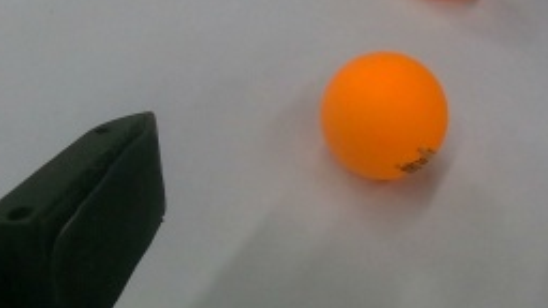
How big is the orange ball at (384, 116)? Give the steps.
Physical size ≈ 3.8 cm
Endpoints: (384, 52), (384, 178)
Size in pixels = 178 - 52 = 126 px
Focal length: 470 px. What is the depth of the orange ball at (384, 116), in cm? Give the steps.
Distance from the camera = focal length · physical size / size in pixels = 470 · 3.8 / 126 = 14.2 cm
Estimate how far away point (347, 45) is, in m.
0.20
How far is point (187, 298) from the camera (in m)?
0.12
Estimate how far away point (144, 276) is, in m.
0.13
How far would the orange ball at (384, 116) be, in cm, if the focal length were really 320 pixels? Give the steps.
Distance from the camera = focal length · physical size / size in pixels = 320 · 3.8 / 126 = 9.7 cm
